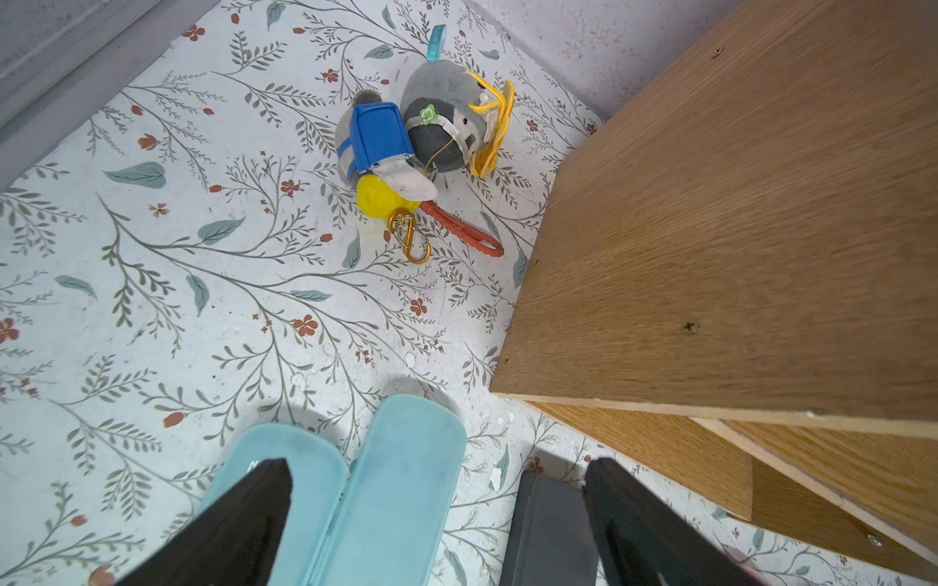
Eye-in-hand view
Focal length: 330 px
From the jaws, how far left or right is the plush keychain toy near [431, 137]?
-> Left: 1.2 cm
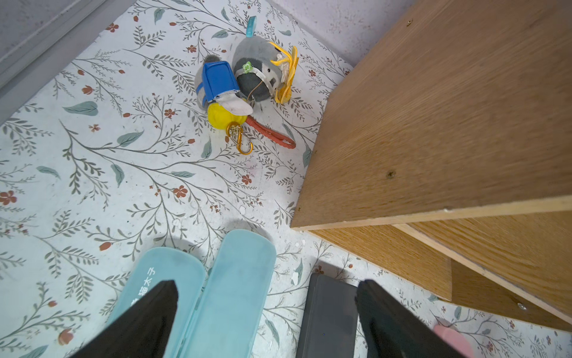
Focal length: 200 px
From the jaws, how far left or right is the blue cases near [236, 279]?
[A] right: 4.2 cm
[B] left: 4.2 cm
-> [B]
